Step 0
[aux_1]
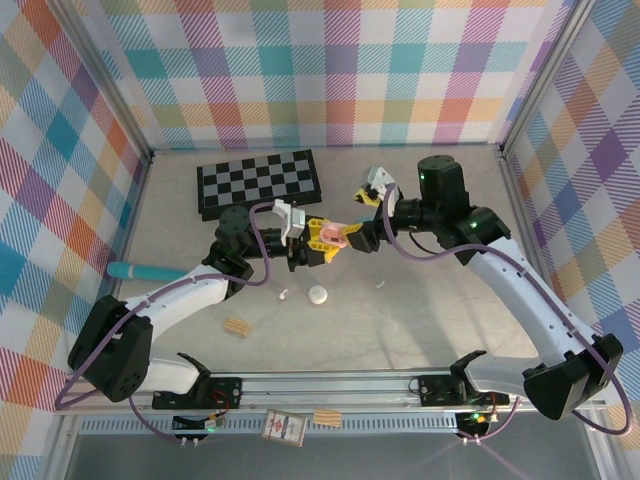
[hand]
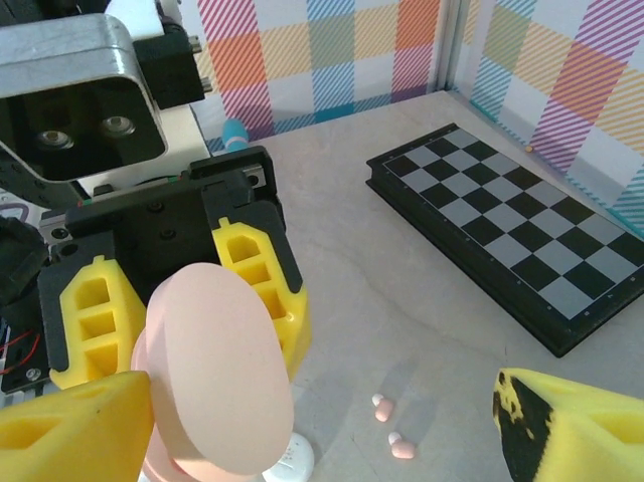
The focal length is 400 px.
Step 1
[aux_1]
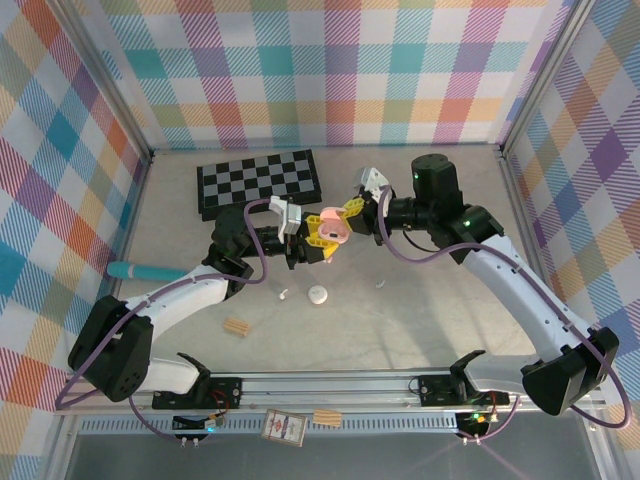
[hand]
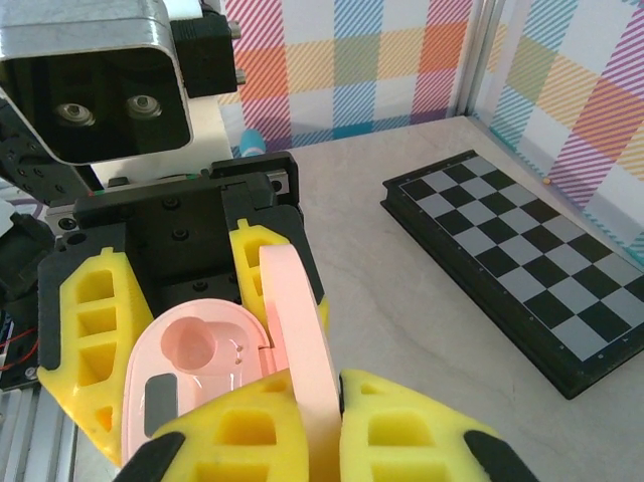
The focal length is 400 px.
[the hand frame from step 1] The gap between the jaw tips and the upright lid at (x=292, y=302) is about 0.026 m.
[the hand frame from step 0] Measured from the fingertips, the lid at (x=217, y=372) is 0.027 m away.
